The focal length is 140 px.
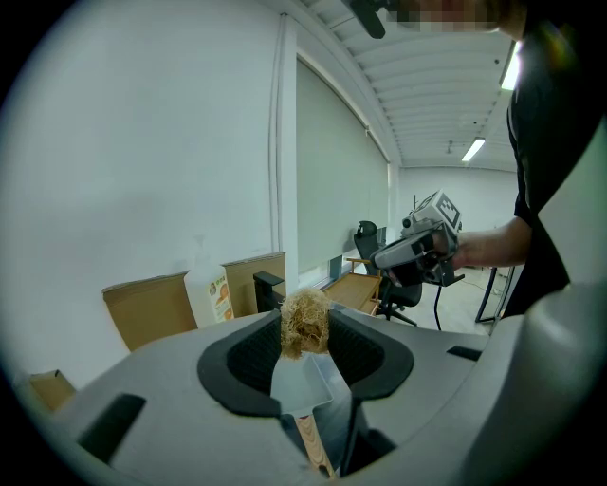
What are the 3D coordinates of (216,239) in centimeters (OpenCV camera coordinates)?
(-27.3, -0.2, 41.9)

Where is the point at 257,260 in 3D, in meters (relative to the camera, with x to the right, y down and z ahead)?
(-0.162, 0.074, 0.504)

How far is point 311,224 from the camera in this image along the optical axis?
3.475 ft

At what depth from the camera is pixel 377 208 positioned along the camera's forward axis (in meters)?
2.408

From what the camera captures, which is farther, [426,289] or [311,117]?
[426,289]

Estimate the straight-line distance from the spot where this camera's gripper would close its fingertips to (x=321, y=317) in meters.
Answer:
0.015

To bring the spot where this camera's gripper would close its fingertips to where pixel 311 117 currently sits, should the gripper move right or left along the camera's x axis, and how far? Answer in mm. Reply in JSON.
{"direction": "right", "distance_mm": 67}

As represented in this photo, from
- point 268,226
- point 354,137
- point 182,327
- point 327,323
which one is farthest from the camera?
point 354,137

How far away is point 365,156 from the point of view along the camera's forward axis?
6.186 ft

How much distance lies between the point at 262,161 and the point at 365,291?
0.952m

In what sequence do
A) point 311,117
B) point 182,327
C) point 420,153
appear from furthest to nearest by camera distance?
point 420,153, point 311,117, point 182,327

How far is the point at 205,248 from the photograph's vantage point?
1.293ft

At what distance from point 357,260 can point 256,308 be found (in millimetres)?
944

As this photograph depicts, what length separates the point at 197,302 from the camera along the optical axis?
28.3cm

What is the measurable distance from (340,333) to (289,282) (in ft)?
1.911

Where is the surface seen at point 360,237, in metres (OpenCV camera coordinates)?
(0.613, -0.025, 1.440)

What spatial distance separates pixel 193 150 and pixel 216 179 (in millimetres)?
119

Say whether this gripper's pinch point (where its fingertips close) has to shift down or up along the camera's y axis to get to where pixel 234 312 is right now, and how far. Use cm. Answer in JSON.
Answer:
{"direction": "down", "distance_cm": 19.9}

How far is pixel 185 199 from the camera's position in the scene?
0.339 meters

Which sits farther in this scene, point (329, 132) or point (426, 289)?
point (426, 289)

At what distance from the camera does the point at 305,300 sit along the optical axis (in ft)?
0.334

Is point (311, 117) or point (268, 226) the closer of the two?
point (268, 226)

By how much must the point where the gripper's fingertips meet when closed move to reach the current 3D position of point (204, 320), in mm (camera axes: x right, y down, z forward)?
(-254, 148, 182)

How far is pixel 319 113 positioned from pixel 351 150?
660 millimetres

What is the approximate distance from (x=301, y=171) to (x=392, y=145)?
10.133 feet

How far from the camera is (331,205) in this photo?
1241 millimetres

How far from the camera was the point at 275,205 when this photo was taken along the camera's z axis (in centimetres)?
56.7
